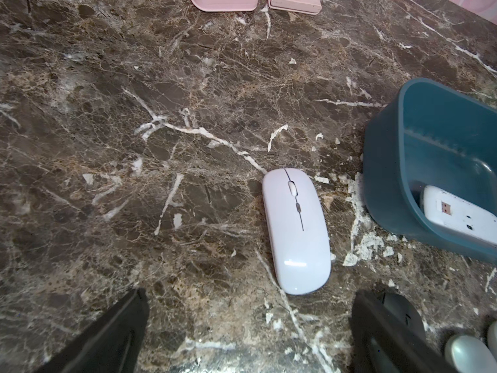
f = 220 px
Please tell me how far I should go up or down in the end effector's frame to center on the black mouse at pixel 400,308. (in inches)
down 4.4in

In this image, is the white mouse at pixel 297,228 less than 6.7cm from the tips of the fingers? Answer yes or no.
no

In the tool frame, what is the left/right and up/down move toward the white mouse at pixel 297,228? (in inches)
right 1.8in / down 1.7in

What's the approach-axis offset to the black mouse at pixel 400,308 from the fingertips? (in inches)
2.8in

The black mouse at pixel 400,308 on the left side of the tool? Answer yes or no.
no

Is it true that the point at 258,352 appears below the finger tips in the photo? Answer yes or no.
yes

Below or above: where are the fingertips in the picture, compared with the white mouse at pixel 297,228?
below

